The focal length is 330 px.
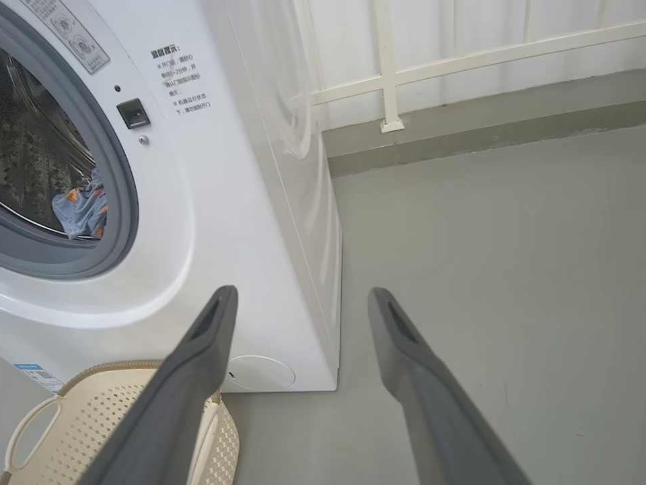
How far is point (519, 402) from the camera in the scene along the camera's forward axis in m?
0.44

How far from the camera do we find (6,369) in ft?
2.26

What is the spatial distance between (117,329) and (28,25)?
356 millimetres

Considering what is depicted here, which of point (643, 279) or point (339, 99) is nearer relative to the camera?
point (643, 279)

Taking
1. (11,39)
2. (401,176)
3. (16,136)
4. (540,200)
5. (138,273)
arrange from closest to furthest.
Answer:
(11,39)
(138,273)
(16,136)
(540,200)
(401,176)

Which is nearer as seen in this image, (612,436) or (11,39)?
(11,39)

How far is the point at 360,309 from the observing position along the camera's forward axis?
618 millimetres

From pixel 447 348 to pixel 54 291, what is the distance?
57.6cm

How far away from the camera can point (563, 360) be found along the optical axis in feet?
1.55

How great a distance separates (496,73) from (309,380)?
1029mm

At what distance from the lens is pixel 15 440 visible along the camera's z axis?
0.38 metres

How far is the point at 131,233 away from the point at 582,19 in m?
1.16

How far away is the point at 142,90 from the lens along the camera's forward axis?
0.803 feet

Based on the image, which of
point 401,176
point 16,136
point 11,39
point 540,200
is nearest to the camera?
point 11,39

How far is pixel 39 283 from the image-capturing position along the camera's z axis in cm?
40.5

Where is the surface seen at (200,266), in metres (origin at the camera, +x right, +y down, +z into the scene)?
(-0.130, 0.026, 0.338)

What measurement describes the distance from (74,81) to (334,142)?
857mm

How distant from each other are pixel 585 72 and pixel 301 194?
3.553ft

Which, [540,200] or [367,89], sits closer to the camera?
[540,200]

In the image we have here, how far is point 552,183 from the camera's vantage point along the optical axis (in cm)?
78.8

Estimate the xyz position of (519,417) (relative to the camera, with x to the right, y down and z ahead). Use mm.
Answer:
(246, 219, 426)

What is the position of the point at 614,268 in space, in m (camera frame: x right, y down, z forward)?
(0.480, 0.043, 0.571)

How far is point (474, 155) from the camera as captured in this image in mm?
962
